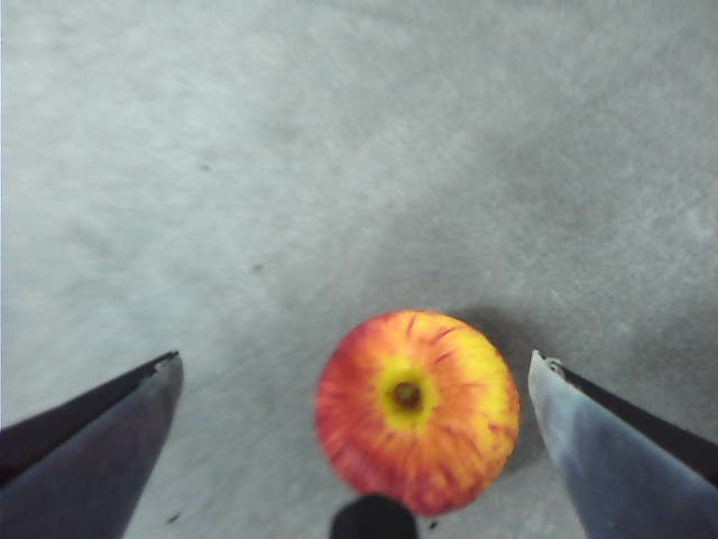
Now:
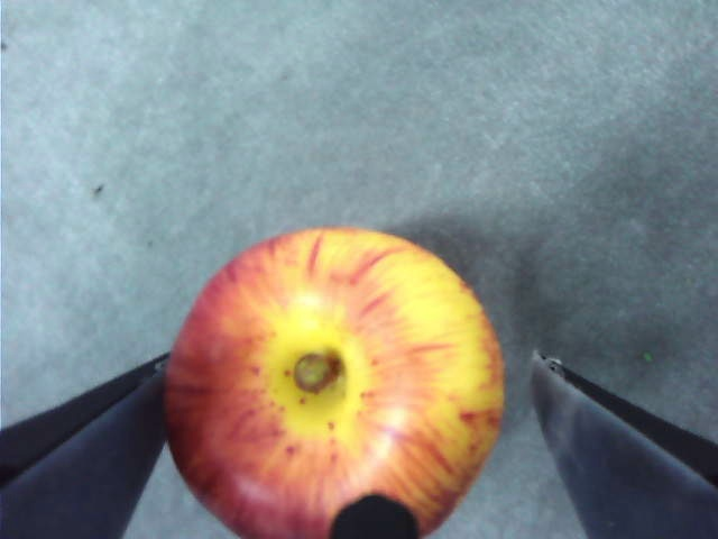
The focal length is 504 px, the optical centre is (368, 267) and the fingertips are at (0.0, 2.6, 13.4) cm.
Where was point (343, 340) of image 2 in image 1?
[424, 376]
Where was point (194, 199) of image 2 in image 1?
[321, 280]
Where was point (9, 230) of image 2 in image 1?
[194, 288]
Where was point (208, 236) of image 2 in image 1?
[328, 305]
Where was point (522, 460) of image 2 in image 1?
[534, 486]
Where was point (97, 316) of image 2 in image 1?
[247, 352]
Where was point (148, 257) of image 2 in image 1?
[286, 316]
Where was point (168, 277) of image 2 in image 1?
[298, 330]
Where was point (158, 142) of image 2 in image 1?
[301, 240]
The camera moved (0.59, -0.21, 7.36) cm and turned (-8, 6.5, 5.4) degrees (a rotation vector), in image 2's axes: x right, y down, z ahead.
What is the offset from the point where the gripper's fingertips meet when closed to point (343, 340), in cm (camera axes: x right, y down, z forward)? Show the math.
In image 1: (424, 376)
Lens distortion: small
With the camera's turn undone = (424, 376) rotated by (8, -6.5, -5.4) degrees = (373, 301)
Shift in y = 301 - 340 = -39 px
Pixels from centre = 301 - 267 = 34 px
Depth = (focal length × move down - pixels from centre × move ahead) / shift = (504 × (-0.21) - 34 × 7.36) / (-39) = (-105.84 - 250.24) / (-39) = -356.08 / (-39) = 9.1 cm
Right of the camera = (x - centre x) × depth / focal length = (343 - 368) × 9.1 / 504 = -0.5 cm
Down from the camera = (y - centre y) × depth / focal length = (340 - 267) × 9.1 / 504 = 1.3 cm
Offset = (right, down, depth) - fingertips = (-0.5, 1.3, 9.1) - (0.0, 2.6, 13.4) = (-0.5, -1.3, -4.3) cm
If I closed now, would that point be between the fingertips? no
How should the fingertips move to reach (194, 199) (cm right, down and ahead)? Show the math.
In image 1: (321, 280)
Lens distortion: small
With the camera's turn undone = (321, 280) rotated by (8, -6.5, -5.4) degrees = (260, 216)
Shift in x = 260 - 194 = 66 px
Pixels from centre = 260 - 368 = -108 px
Depth = (focal length × move right - pixels from centre × move ahead) / shift = (504 × 0.59 - (-108) × 7.36) / 66 = (297.36 - (-794.88)) / 66 = 1092.24 / 66 = 16.5 cm
Right of the camera = (x - centre x) × depth / focal length = (194 - 368) × 16.5 / 504 = -5.7 cm
Down from the camera = (y - centre y) × depth / focal length = (199 - 267) × 16.5 / 504 = -2.2 cm
Offset = (right, down, depth) - fingertips = (-5.7, -2.2, 16.5) - (0.0, 2.6, 13.4) = (-5.7, -4.8, 3.1) cm
If I closed now, would that point be between the fingertips? no
